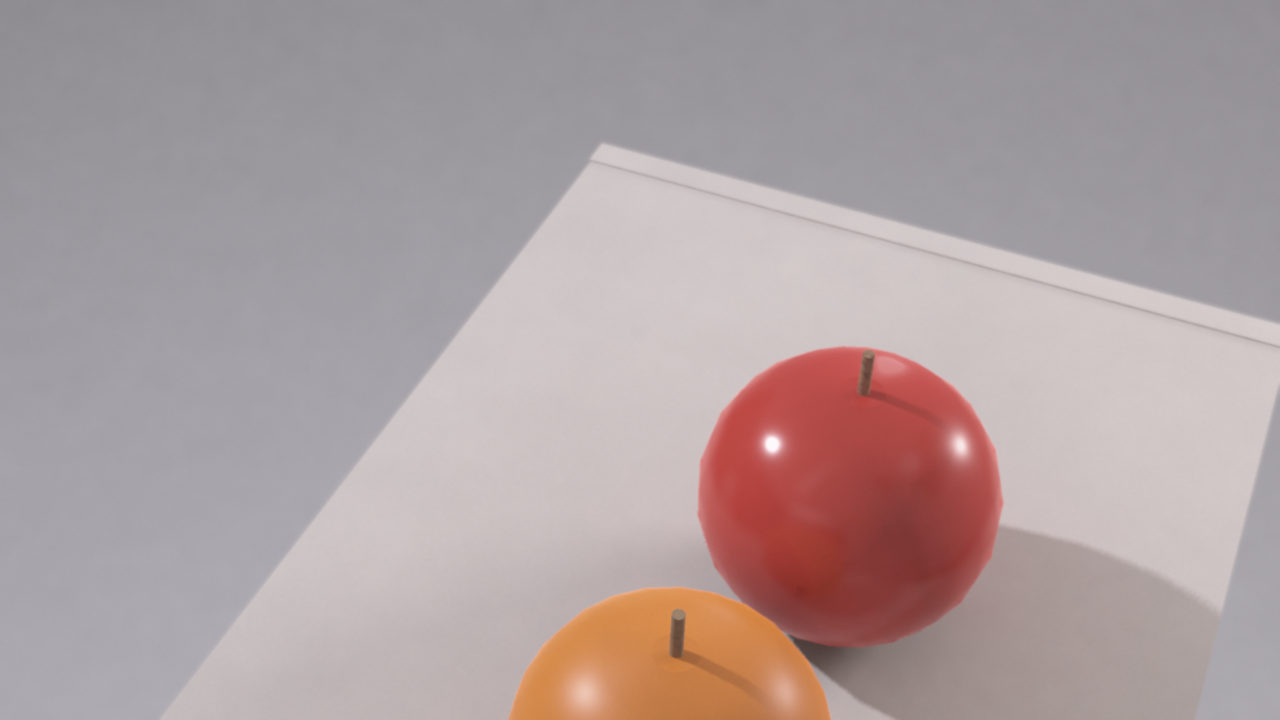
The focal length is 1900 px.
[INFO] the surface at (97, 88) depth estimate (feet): 9
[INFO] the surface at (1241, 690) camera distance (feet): 6
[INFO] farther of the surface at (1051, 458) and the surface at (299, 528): surface at (299, 528)
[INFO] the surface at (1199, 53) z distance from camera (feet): 9
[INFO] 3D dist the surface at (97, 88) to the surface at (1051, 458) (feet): 8
